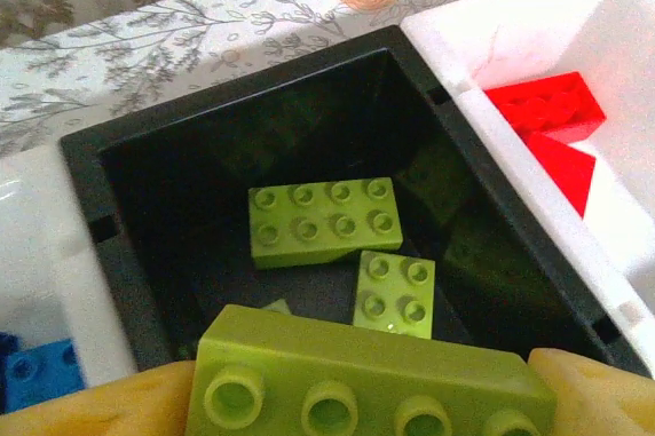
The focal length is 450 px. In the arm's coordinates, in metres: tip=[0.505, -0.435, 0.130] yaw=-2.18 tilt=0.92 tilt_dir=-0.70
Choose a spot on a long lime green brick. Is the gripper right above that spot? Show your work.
Long lime green brick: pixel (353, 393)
Spot straight below the gripper: (365, 378)
Offset right in the picture ≈ -0.004 m
Offset up in the picture ≈ -0.004 m
Picture right, in the arm's axes = (cos(yaw), sin(yaw)) = (cos(-2.18), sin(-2.18)) = (-0.572, -0.820)
Picture up, in the arm's axes = (-sin(yaw), cos(yaw)) = (0.820, -0.572)
Move = offset right · picture right + offset up · picture up = -0.004 · (-0.572, -0.820) + (-0.004) · (0.820, -0.572) = (-0.001, 0.006) m
Target = tip + move = (0.505, -0.435) + (-0.001, 0.006) = (0.504, -0.429) m
Distance to move = √((-0.001)² + 0.006²) = 0.006 m
Lined up (within 0.02 m)? 0.006 < 0.02, so yes
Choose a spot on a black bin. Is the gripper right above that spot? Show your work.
Black bin: pixel (91, 204)
Spot straight below the gripper: (365, 378)
Offset right in the picture ≈ -0.075 m
Offset up in the picture ≈ 0.048 m
Picture right, in the arm's axes = (cos(yaw), sin(yaw)) = (cos(-2.18), sin(-2.18)) = (-0.572, -0.820)
Picture up, in the arm's axes = (-sin(yaw), cos(yaw)) = (0.820, -0.572)
Move = offset right · picture right + offset up · picture up = -0.075 · (-0.572, -0.820) + 0.048 · (0.820, -0.572) = (0.082, 0.034) m
Target = tip + move = (0.505, -0.435) + (0.082, 0.034) = (0.587, -0.401) m
Distance to move = √(0.082² + 0.034²) = 0.089 m
Lined up (within 0.02 m)? 0.089 ≥ 0.02, so no
